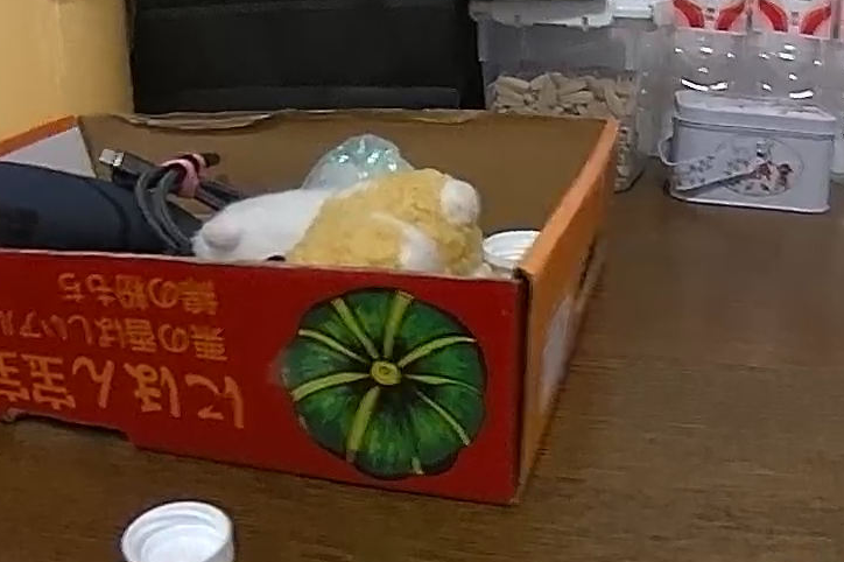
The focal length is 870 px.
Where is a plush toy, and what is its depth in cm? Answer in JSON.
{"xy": [407, 222], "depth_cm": 28.5}
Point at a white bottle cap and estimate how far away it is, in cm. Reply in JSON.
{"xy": [174, 542], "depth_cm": 21.5}
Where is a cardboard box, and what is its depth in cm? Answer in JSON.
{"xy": [278, 369], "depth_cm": 24.1}
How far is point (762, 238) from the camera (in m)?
0.480
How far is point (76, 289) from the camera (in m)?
0.243
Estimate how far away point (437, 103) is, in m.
0.561
